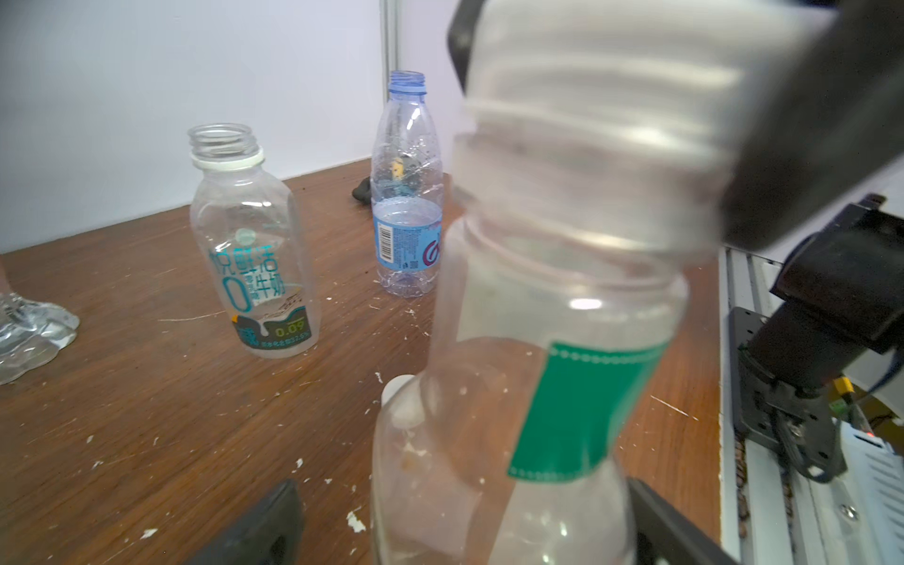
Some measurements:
relative position of the bottle at column 246, row 224 wrt fingertips in gripper coords
Report lengths in meters.
left 0.138, up 0.039, forward 0.150

